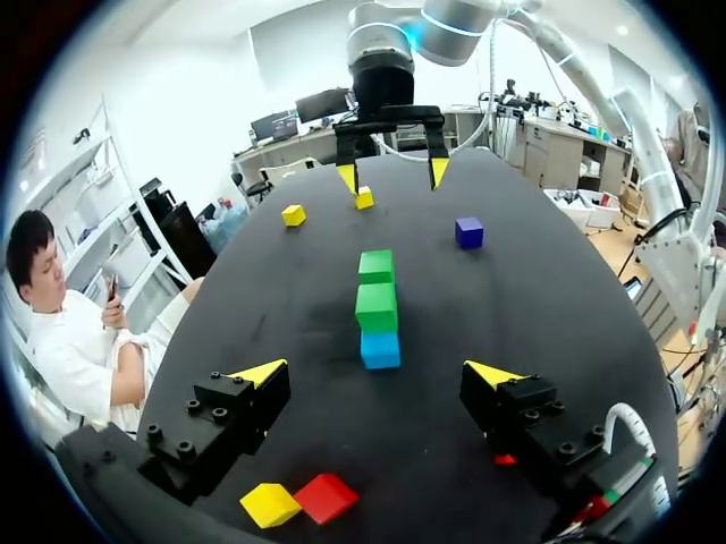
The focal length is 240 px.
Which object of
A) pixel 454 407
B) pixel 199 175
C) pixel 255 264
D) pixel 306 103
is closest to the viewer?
pixel 454 407

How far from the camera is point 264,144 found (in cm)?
223.3

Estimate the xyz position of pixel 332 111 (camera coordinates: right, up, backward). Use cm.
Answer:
(-49.4, 198.2, -232.6)

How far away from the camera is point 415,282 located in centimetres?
27.7

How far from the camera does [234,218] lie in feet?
5.599

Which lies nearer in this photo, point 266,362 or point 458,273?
point 266,362

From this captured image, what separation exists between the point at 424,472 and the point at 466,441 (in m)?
0.040

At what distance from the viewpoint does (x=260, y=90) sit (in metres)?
2.267

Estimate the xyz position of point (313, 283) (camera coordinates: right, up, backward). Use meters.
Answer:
(-0.080, -0.009, -0.307)

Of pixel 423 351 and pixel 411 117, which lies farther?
pixel 411 117

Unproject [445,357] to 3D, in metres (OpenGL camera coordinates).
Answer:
(0.065, -0.073, -0.203)

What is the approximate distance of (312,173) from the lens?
69.0 cm

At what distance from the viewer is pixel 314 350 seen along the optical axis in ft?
0.761

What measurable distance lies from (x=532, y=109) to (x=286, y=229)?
7.650ft

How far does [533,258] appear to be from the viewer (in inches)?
10.54

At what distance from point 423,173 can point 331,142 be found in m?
2.526

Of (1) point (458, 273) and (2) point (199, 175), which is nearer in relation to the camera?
(1) point (458, 273)

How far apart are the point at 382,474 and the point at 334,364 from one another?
11.4cm

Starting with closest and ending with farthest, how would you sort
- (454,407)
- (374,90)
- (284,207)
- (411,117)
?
(454,407)
(374,90)
(411,117)
(284,207)

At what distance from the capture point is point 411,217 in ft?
1.269

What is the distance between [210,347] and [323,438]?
19.9 cm

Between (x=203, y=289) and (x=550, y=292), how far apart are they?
0.525m

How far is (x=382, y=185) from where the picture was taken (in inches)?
19.97
